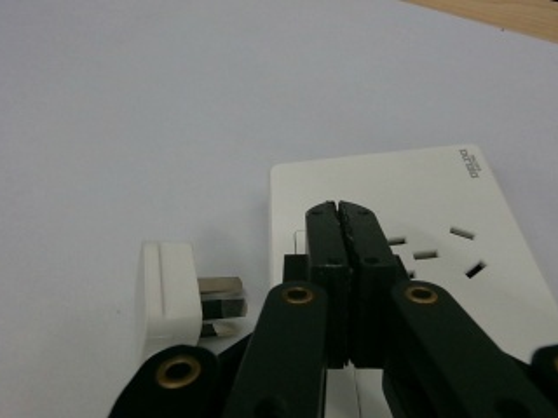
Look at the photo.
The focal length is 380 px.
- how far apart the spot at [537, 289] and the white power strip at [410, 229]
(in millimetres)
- As the crow flies, the spot at [537, 289] to the white power strip at [410, 229] is 42 mm.
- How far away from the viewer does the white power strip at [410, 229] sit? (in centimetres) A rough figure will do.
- Looking through the camera, the white power strip at [410, 229] is about 13 cm away.
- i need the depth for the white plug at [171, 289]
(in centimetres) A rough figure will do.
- The white plug at [171, 289] sits 12 cm from the camera.
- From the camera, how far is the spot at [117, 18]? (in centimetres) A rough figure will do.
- The spot at [117, 18] appears at a camera distance of 30 cm.
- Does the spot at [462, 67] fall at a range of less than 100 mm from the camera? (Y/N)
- N
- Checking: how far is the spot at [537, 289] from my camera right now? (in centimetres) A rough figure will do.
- The spot at [537, 289] lies at roughly 11 cm from the camera.
